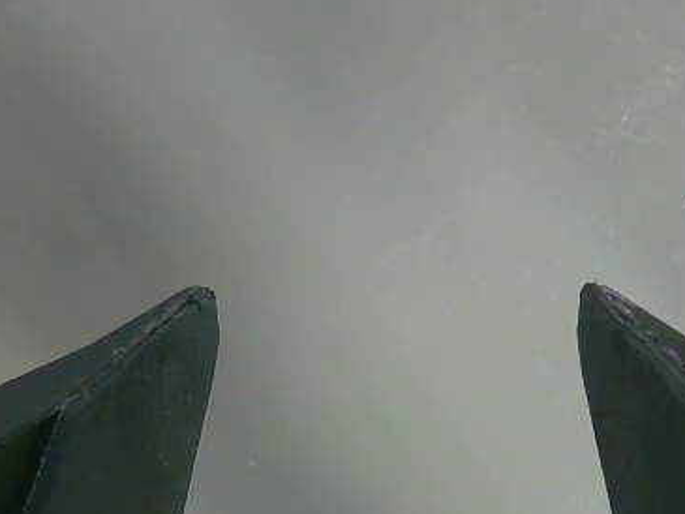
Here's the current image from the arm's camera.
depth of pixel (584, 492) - 12 inches
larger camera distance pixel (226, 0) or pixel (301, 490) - pixel (301, 490)
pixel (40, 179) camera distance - 10 inches
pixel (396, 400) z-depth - 12 inches
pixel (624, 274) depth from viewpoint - 11 inches
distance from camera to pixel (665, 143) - 10 inches
